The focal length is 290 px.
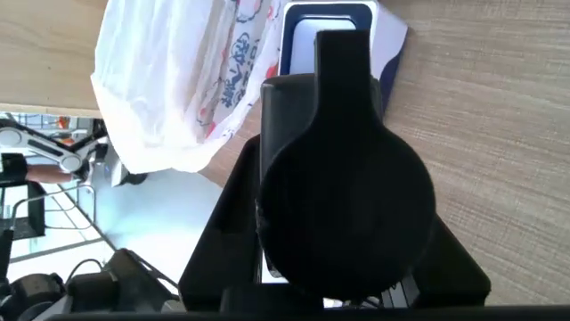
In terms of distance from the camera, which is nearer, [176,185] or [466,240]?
[466,240]

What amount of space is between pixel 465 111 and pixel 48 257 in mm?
3239

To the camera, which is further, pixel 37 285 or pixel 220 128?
pixel 37 285

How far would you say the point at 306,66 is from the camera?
0.859 feet

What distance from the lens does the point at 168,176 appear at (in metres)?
1.954

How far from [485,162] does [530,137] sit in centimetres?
3.3

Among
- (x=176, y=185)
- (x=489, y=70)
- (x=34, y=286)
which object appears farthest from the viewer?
(x=176, y=185)

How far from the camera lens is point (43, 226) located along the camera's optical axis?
2.658 metres

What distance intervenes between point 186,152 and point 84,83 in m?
0.490

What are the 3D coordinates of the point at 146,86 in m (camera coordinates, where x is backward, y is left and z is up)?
(-0.425, 0.204, 0.106)

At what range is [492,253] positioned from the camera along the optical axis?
9.16 inches

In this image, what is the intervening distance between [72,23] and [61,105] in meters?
0.180

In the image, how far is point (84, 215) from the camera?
2950 mm

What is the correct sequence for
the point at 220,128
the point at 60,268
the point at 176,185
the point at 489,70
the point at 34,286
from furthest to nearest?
1. the point at 60,268
2. the point at 176,185
3. the point at 34,286
4. the point at 220,128
5. the point at 489,70

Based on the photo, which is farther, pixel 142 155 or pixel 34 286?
pixel 34 286

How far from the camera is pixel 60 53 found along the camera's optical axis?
0.615 m

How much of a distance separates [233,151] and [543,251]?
346mm

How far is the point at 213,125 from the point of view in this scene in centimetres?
43.0

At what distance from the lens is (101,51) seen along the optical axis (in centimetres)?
34.9

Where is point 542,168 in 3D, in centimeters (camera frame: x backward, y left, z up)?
(-21.1, -18.8, -0.7)

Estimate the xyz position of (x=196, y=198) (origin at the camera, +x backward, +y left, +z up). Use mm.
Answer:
(-1768, 541, -237)

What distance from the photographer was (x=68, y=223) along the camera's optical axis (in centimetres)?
285.2

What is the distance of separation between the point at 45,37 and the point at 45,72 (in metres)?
0.070
